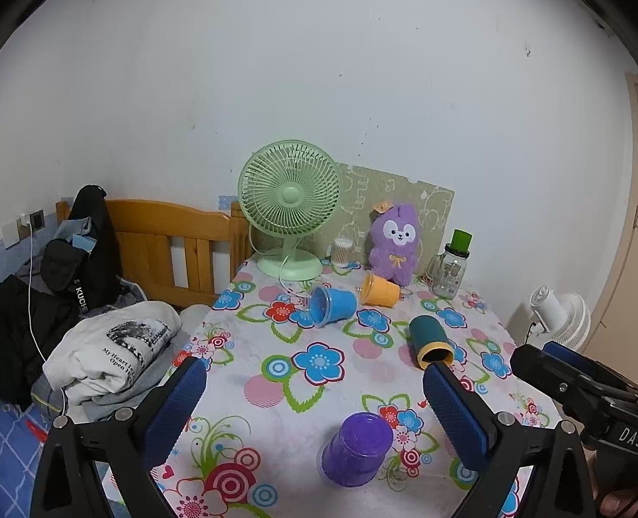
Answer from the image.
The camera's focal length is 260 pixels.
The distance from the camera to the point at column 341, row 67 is 59 cm.
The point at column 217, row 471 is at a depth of 20 cm.
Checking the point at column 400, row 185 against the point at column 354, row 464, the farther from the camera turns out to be the point at column 400, row 185.
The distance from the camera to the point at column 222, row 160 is 70 cm.
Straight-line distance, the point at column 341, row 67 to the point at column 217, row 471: 88 cm.
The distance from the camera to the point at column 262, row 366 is 37 cm.
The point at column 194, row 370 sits 9 cm from the camera.
